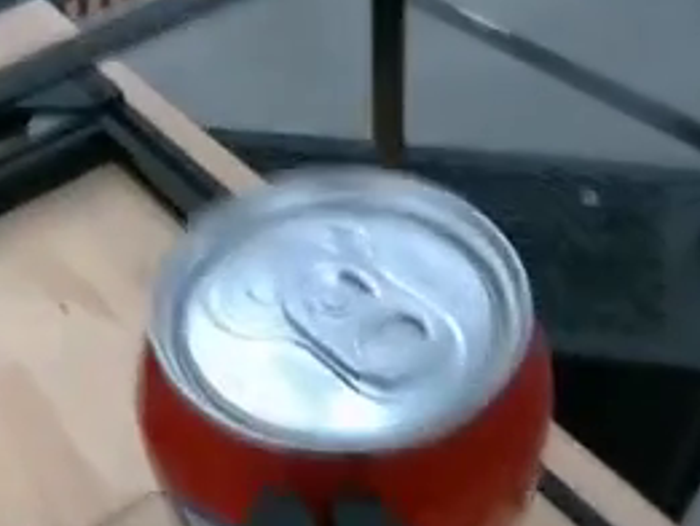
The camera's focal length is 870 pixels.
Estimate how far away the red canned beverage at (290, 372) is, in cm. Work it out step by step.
Real size ≈ 5.7 cm
Edges: (141, 367), (548, 382)
Apparent size = √((548 − 141)² + (382 − 367)²) = 407 px
Depth = focal length × real size ÷ apparent size = 870 × 5.7 ÷ 407 = 12.2 cm
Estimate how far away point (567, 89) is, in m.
1.800
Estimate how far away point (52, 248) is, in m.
0.391
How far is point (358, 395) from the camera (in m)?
0.112
